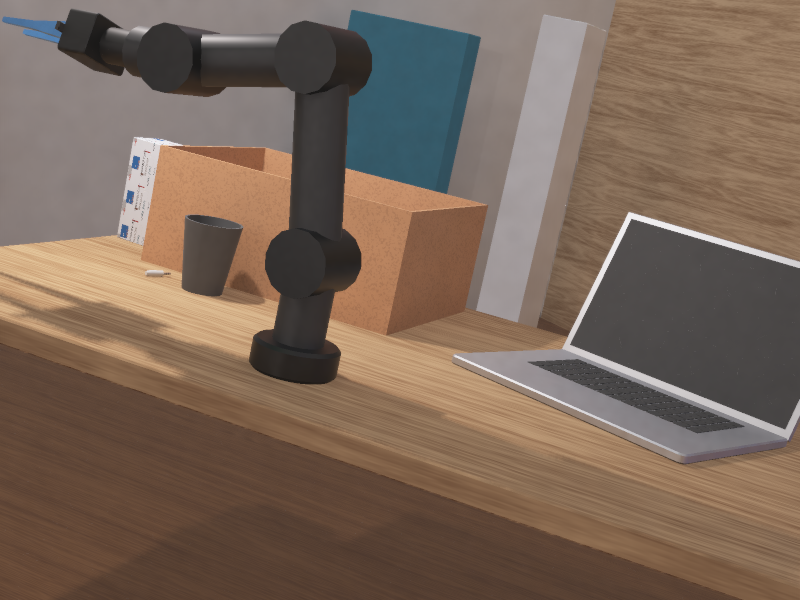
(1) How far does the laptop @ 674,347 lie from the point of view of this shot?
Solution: approximately 5.5 ft
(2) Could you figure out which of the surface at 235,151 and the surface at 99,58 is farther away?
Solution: the surface at 235,151
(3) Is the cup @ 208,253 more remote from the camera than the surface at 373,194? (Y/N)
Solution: N
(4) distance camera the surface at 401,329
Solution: approximately 5.6 ft
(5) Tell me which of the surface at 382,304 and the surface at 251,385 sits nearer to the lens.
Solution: the surface at 251,385
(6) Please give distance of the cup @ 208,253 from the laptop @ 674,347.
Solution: approximately 2.1 ft
